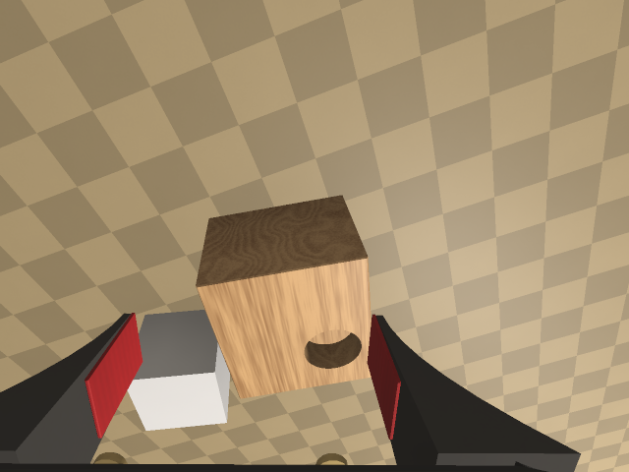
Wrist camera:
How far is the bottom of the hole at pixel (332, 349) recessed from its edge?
0.6 inches.
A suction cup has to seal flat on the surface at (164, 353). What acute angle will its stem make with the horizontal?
0°.
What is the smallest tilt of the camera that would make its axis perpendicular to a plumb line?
56°.
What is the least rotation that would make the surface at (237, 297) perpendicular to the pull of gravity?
0°.
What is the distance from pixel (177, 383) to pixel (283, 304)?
3.2 inches.
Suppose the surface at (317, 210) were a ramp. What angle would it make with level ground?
90°.
